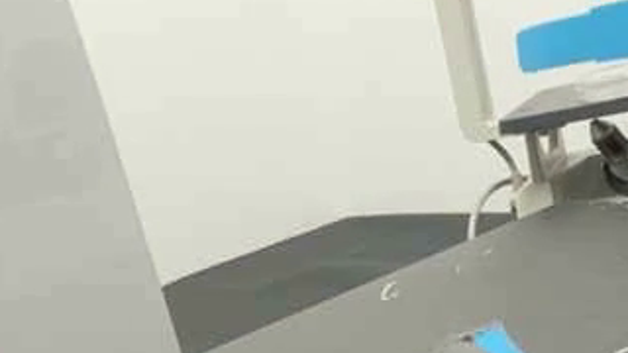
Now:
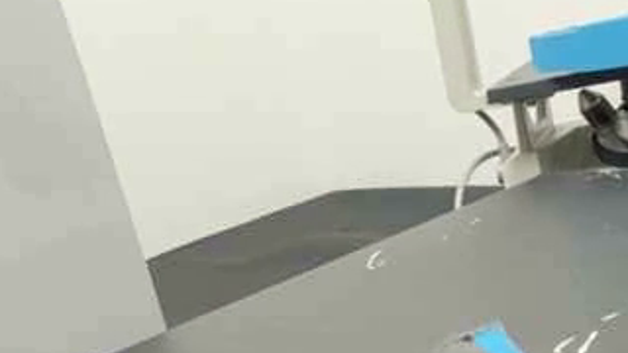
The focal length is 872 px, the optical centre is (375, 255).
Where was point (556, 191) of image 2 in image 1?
[568, 220]
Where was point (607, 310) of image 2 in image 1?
[620, 344]
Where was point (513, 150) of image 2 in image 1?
[525, 178]
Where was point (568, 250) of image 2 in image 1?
[580, 281]
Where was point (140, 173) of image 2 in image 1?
[156, 201]
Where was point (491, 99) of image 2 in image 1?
[504, 129]
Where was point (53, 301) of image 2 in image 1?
[72, 332]
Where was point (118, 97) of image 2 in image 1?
[135, 126]
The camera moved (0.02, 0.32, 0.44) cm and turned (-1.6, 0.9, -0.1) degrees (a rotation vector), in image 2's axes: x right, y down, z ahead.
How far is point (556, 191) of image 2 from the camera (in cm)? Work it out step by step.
Match in image 1: (568, 220)
Lens distortion: small
Corrected for the turn = (568, 220) rotated by (1.6, -0.9, 0.1) degrees = (554, 196)
Parallax in y = 196 − 191 = 5 px, too small to triangulate
Depth ≈ 49.3 cm
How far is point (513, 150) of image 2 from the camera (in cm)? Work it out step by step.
Match in image 1: (525, 178)
Lens distortion: small
Corrected for the turn = (525, 178) rotated by (1.6, -0.9, 0.1) degrees = (511, 154)
Parallax in y = 154 − 150 = 4 px, too small to triangulate
Depth ≈ 66.6 cm
